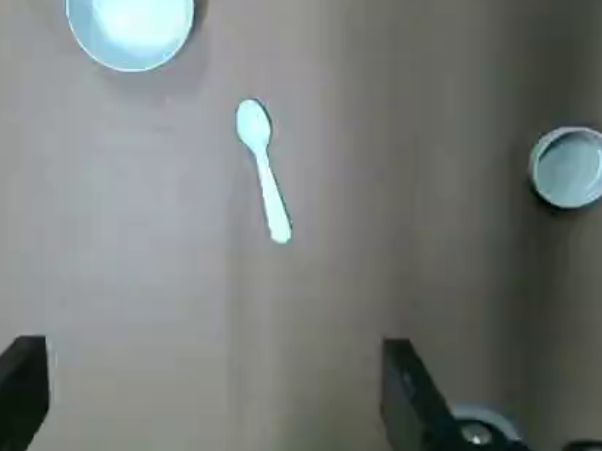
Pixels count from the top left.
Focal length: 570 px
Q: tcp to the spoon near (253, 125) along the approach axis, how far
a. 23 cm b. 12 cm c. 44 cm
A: c
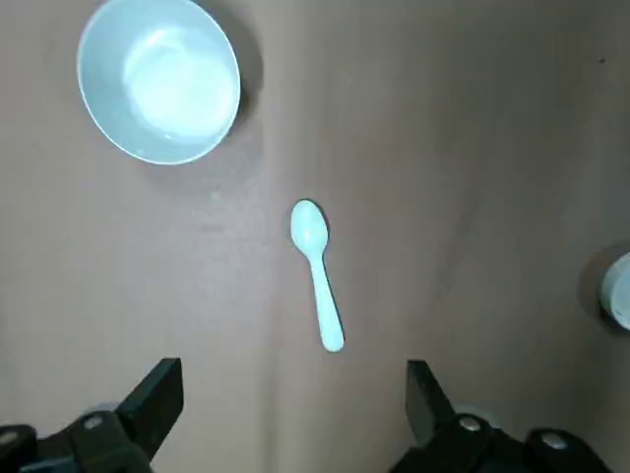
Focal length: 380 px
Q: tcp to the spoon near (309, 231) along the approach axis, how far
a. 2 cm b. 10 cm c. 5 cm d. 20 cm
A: d
